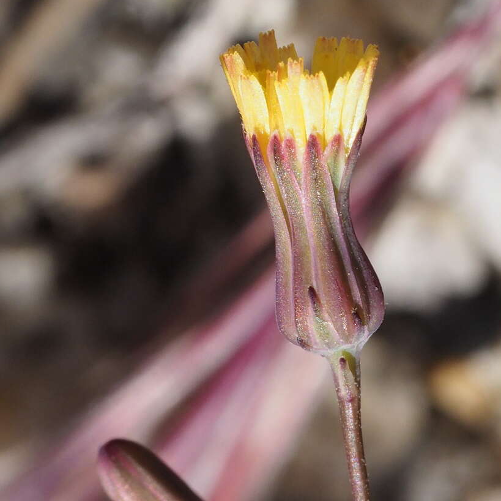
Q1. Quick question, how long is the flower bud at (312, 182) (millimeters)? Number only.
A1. 12

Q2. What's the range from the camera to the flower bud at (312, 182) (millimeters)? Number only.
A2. 58

